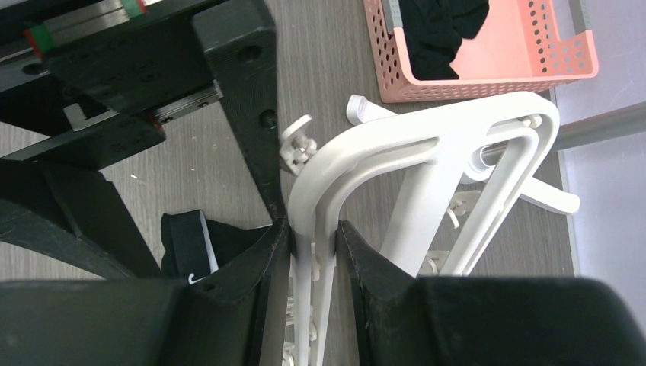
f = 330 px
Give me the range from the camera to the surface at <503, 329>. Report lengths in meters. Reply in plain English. It's 0.031 m away.
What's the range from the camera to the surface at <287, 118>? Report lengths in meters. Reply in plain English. The depth is 0.387 m.
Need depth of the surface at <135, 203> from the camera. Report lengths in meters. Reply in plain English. About 0.332 m from the camera.
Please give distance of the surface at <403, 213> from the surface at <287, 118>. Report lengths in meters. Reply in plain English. Around 0.267 m, point to point.
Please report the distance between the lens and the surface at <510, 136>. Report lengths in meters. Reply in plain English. The surface at <510, 136> sits about 0.137 m away.
